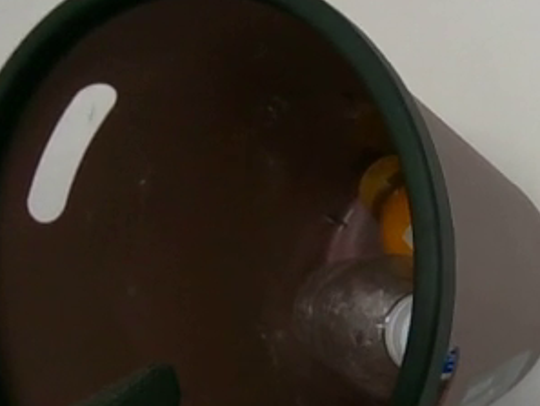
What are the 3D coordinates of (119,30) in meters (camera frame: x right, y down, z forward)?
(-0.051, -0.060, 0.271)

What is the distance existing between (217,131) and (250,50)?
6.1 centimetres

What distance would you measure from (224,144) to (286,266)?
0.08 metres

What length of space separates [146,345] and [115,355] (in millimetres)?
16

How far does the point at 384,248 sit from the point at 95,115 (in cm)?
17.0

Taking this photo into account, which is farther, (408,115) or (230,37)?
(230,37)

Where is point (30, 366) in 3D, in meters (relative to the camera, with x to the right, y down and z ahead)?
(-0.095, 0.066, 0.300)

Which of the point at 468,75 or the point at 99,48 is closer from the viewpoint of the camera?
the point at 99,48

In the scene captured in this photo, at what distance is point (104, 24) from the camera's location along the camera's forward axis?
0.877 ft

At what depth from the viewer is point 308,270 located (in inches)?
15.88

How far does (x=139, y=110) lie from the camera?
313 millimetres

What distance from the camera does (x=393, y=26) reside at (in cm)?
47.0

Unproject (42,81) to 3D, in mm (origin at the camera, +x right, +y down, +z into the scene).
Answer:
(-79, -42, 278)

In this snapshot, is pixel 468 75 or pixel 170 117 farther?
pixel 468 75

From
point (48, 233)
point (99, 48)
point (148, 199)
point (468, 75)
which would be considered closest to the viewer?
point (99, 48)

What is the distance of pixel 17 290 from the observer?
30.4cm

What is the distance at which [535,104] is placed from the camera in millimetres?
410

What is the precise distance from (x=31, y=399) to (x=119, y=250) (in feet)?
0.24

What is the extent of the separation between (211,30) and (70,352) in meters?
0.15

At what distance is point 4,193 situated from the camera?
0.961 ft

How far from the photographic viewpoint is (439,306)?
0.18 metres

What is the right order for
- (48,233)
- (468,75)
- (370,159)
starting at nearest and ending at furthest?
1. (48,233)
2. (370,159)
3. (468,75)

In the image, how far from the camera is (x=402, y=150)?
0.19 meters
